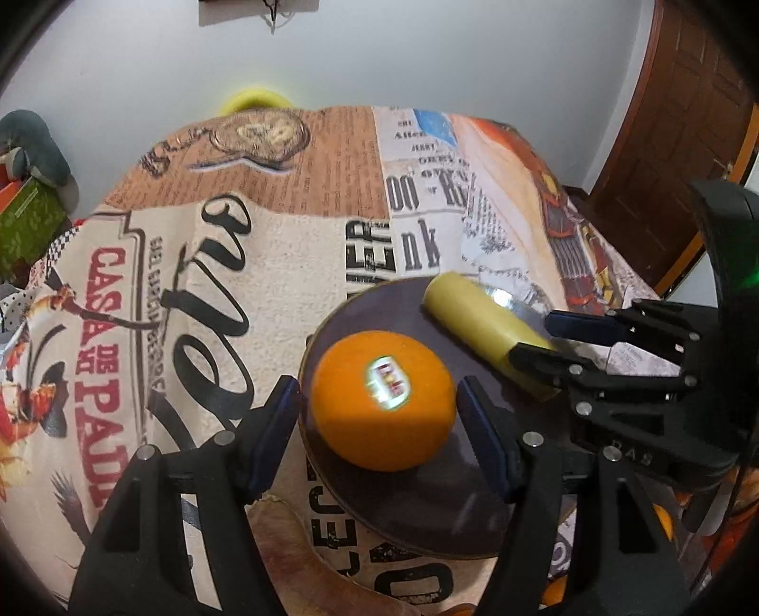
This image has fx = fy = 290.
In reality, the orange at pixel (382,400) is 6 cm wide.
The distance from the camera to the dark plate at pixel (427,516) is 11 cm.
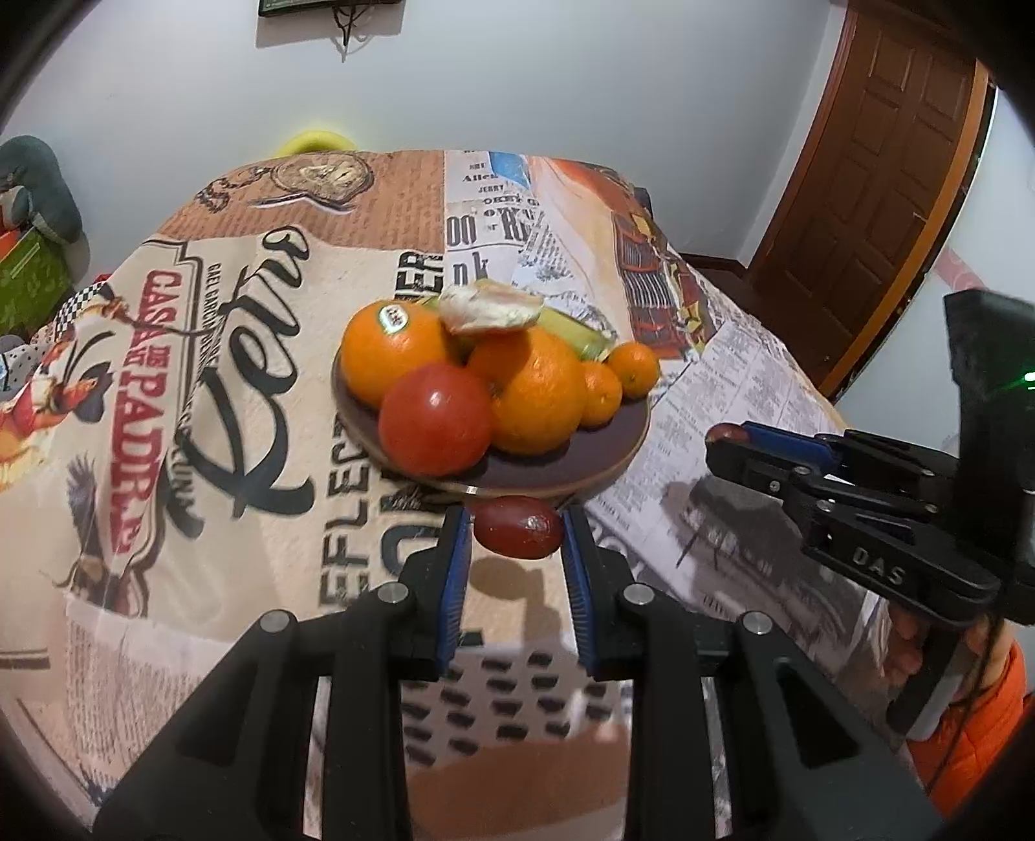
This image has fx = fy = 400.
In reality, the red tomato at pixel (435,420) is 5 cm wide.
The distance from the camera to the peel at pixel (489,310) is 15 cm.
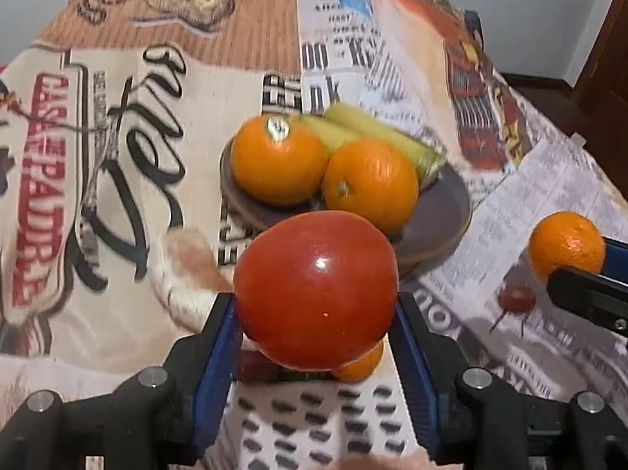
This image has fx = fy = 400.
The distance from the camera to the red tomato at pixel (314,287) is 10 cm.
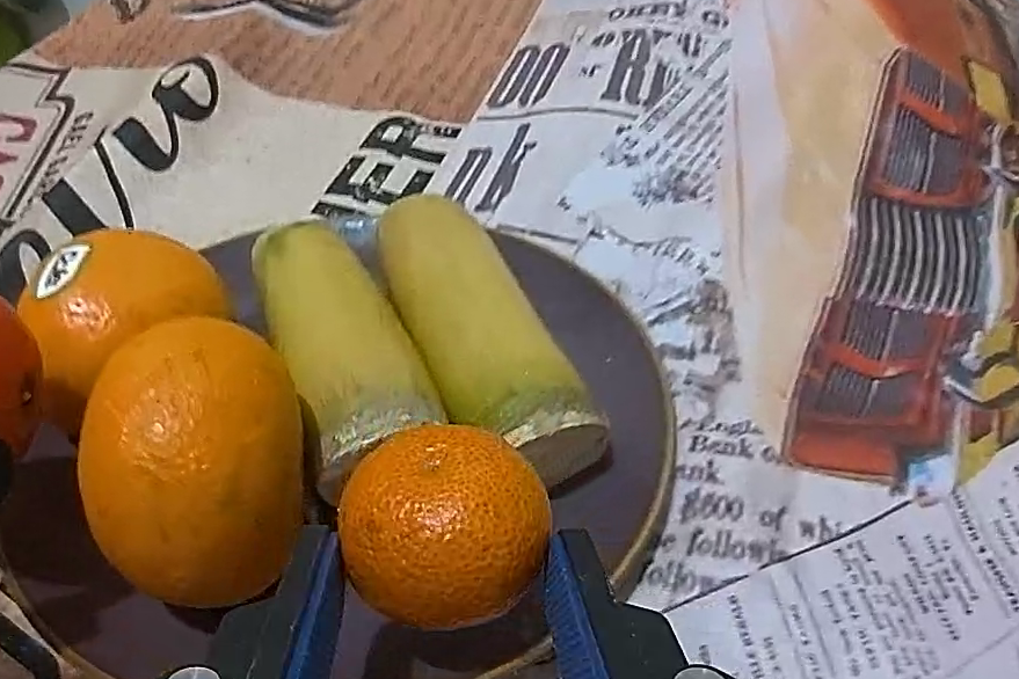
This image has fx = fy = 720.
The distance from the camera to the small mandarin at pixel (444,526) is 11 cm.
